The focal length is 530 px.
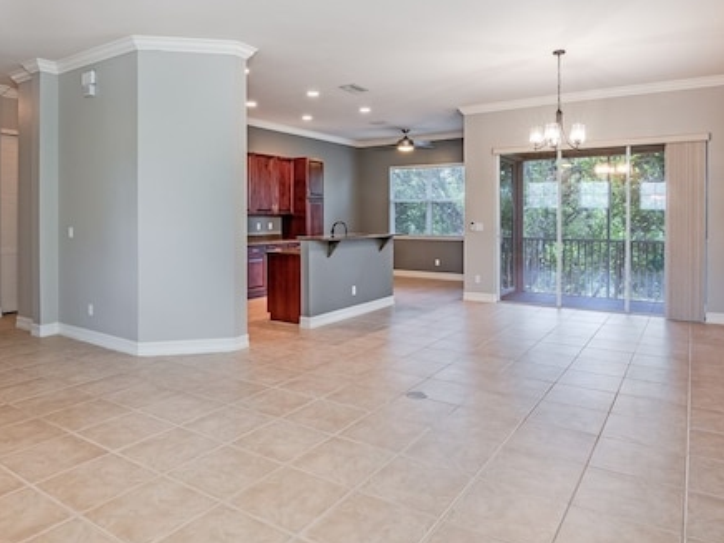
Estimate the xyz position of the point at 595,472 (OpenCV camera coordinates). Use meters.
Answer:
(1.17, 1.00, 2.79)

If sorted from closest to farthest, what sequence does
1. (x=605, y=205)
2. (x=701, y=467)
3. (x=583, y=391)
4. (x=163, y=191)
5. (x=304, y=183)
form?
(x=701, y=467) < (x=583, y=391) < (x=163, y=191) < (x=605, y=205) < (x=304, y=183)

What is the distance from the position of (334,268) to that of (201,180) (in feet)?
7.22

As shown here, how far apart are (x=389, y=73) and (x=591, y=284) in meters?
4.33

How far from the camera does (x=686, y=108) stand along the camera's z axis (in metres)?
6.32

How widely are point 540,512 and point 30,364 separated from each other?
4.25m

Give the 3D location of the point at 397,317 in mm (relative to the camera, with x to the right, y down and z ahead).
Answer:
(443, 569, 6761)

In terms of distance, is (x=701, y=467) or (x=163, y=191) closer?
(x=701, y=467)

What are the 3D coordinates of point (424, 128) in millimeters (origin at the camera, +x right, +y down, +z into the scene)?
(1133, -2635, 9528)

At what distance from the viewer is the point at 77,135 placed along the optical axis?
17.3 ft

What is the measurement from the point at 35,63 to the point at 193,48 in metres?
1.94

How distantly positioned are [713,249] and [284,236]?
6495 millimetres

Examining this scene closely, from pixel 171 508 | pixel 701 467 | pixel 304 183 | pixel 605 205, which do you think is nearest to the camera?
pixel 171 508

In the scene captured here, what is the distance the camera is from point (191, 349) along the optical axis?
498 cm

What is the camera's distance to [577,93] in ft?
22.4

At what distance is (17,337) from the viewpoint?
549 cm

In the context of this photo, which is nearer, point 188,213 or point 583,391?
point 583,391

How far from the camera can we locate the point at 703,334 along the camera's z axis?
5.84 metres

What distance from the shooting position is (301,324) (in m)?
6.23

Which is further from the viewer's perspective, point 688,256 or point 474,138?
point 474,138

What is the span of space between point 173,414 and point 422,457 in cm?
166

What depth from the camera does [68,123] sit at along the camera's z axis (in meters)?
5.34

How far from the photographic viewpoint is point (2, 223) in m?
6.44
